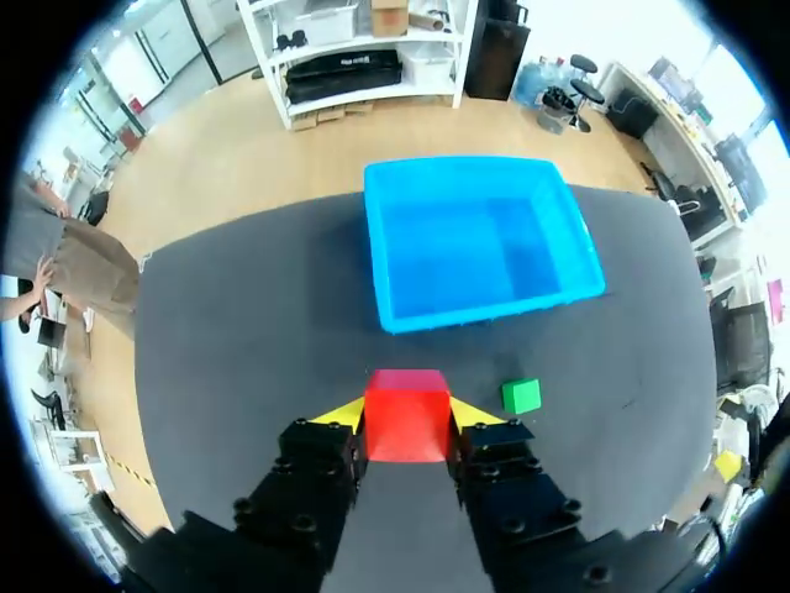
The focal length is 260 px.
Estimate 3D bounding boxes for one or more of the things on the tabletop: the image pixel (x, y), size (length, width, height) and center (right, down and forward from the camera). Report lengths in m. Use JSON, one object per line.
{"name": "green cube", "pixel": [522, 395], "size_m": [0.036, 0.033, 0.028], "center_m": [0.124, 0.101, 0.229]}
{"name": "blue plastic bin", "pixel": [454, 240], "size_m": [0.229, 0.169, 0.073], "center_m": [0.092, -0.058, 0.253]}

